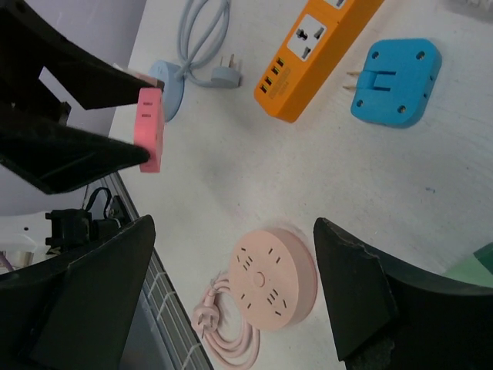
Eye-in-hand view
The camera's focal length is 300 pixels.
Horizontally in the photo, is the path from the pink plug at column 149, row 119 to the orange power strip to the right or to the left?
right
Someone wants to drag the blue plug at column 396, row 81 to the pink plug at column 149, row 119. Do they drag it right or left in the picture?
left
